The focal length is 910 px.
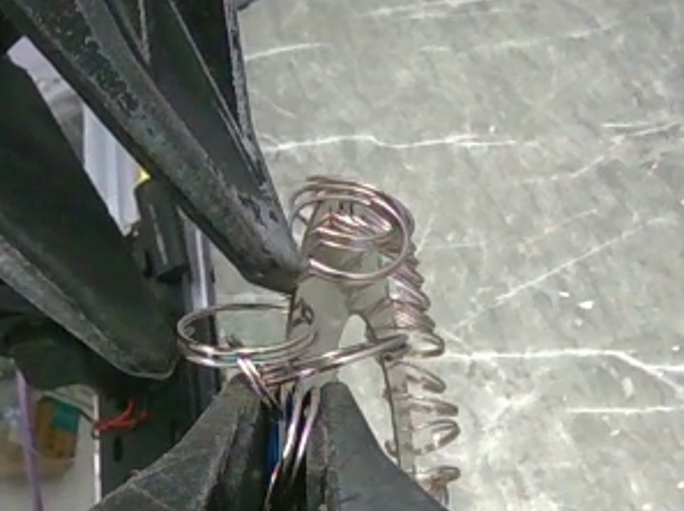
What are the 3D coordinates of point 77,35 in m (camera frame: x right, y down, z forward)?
(-0.036, -0.029, 0.122)

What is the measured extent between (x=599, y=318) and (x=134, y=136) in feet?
1.214

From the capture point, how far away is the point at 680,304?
0.444 m

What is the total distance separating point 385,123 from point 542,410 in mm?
211

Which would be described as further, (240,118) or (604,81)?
(604,81)

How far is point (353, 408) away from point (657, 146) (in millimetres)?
401

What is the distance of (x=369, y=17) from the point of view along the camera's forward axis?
0.612m

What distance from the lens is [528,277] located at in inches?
19.06

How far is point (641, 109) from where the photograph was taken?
1.633 feet

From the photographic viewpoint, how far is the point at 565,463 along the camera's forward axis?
0.434 meters

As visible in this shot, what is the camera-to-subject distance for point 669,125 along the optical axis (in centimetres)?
48.7

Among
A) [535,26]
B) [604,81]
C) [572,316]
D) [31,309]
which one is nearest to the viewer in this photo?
[31,309]

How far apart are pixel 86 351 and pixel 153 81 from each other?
35.3 cm

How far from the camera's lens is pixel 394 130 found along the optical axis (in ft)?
1.849

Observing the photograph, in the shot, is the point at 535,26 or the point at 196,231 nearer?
the point at 535,26

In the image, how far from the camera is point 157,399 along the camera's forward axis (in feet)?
1.773

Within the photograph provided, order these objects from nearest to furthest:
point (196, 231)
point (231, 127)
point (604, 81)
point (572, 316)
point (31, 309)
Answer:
point (231, 127), point (31, 309), point (572, 316), point (604, 81), point (196, 231)

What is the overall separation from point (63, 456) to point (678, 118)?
0.412m

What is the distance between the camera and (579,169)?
498mm

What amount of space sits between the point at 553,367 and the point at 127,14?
1.184ft

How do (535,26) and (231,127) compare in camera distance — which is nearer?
(231,127)

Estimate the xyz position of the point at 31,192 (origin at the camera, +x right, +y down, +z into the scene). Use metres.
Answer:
(-0.050, -0.010, 0.144)

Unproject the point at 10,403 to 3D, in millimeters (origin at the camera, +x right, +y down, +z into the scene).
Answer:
(-221, 99, 597)
